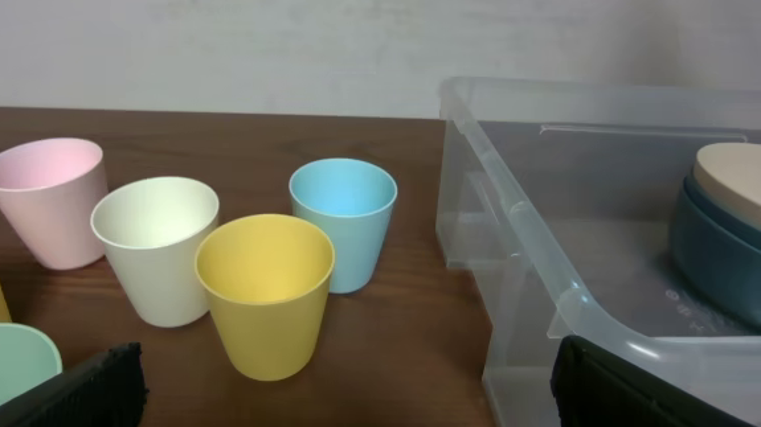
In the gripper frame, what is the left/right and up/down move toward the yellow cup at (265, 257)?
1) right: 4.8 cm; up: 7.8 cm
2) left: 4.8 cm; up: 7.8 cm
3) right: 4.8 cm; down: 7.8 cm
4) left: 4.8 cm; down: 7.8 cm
4
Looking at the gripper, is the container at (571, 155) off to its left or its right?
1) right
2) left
1
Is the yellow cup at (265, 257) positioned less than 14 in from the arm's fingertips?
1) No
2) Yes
2
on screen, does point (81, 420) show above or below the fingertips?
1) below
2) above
1
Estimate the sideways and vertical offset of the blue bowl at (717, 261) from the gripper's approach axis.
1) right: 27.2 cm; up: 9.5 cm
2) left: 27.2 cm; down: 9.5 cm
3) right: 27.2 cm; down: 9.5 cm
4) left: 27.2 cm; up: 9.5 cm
3
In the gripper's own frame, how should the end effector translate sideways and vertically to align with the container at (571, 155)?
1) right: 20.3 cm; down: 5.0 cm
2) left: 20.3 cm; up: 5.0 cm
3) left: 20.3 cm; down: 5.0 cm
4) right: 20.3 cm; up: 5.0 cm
1
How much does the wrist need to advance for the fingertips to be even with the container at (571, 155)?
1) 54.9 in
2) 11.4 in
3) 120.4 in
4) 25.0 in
2
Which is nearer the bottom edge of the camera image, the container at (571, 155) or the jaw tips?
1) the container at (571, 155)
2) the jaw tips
2
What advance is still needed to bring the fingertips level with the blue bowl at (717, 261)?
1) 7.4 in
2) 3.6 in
1
